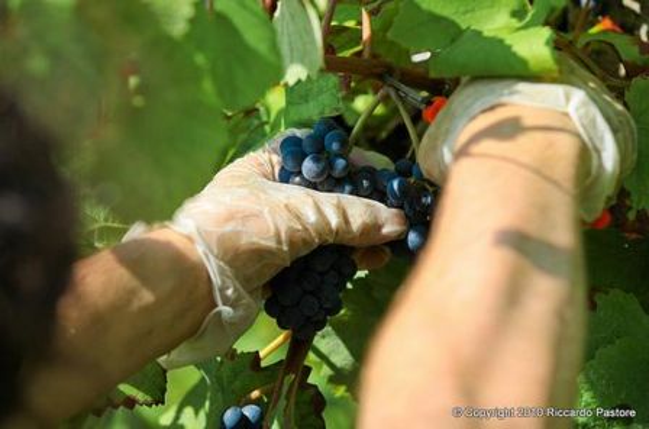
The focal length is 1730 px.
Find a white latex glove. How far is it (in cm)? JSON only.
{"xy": [264, 241], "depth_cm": 109.8}
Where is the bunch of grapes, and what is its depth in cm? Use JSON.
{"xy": [335, 263], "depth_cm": 111.4}
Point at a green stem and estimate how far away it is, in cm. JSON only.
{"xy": [406, 122], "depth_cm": 109.0}
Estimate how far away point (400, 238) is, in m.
1.107
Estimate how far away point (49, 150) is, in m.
0.724
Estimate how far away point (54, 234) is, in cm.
72.3
